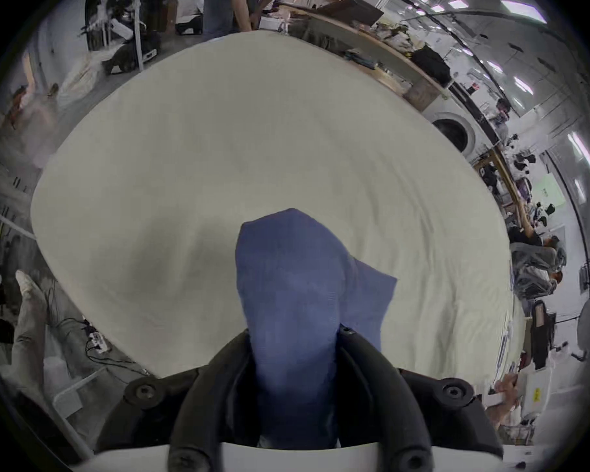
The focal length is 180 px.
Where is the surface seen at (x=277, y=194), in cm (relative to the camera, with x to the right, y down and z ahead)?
(-2.4, -5.5, 24.2)

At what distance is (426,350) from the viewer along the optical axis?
241 mm

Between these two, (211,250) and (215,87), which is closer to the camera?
(211,250)

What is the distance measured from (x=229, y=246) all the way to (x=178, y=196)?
0.10 metres

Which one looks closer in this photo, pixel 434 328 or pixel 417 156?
pixel 434 328

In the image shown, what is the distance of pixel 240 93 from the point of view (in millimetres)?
281

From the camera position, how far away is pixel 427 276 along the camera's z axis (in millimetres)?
287

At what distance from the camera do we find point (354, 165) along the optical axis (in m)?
0.30

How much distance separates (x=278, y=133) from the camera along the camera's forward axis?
0.898ft

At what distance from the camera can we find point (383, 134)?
1.269 ft

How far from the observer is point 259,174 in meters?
0.24

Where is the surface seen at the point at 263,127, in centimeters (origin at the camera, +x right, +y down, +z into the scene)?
(-5.2, -17.9, 26.9)

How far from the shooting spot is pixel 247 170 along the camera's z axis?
9.42 inches

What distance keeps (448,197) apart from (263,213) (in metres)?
0.54

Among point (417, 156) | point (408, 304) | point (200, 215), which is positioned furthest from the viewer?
point (417, 156)

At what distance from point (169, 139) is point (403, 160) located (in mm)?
485

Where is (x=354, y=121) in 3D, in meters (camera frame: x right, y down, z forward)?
(0.135, -0.262, 0.359)

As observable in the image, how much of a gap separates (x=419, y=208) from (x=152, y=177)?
0.48 meters

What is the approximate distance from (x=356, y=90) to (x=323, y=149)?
0.38m

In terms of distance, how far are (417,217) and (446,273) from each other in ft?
0.48

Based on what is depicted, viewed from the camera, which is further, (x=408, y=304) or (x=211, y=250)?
(x=408, y=304)

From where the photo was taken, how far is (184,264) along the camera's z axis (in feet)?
0.60

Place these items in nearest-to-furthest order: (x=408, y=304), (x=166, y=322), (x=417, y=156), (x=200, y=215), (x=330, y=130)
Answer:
(x=166, y=322), (x=200, y=215), (x=408, y=304), (x=330, y=130), (x=417, y=156)
